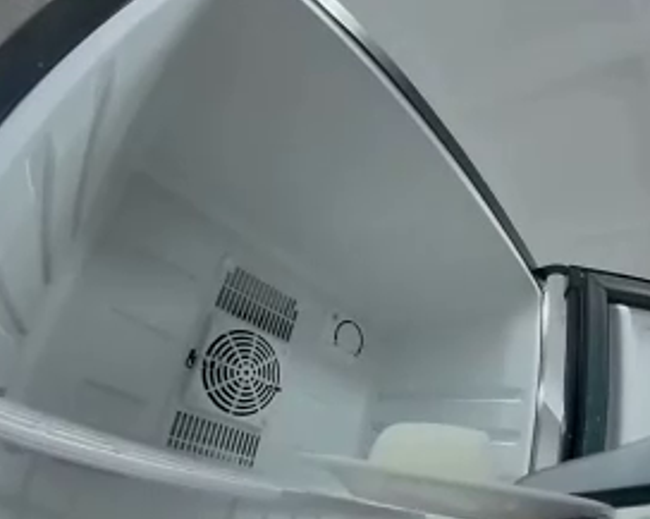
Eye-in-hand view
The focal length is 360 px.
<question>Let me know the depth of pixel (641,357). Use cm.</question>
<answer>25.6 centimeters.</answer>
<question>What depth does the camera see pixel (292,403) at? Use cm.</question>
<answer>35.1 centimeters.</answer>
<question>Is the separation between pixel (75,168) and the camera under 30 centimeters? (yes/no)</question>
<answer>Yes.</answer>
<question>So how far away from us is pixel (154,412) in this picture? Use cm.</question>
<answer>26.6 centimeters.</answer>
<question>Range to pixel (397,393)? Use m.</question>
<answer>0.387 meters.</answer>
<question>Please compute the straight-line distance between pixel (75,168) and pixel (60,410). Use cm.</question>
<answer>18.4 centimeters.</answer>
